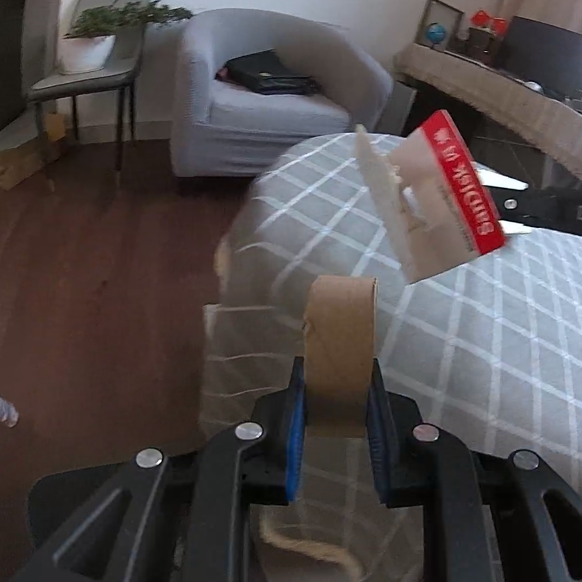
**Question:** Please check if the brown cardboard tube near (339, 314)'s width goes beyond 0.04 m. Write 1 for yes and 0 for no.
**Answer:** 0

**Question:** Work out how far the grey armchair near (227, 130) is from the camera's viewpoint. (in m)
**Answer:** roughly 0.908 m

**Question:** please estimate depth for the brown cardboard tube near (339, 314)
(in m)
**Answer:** roughly 0.107 m

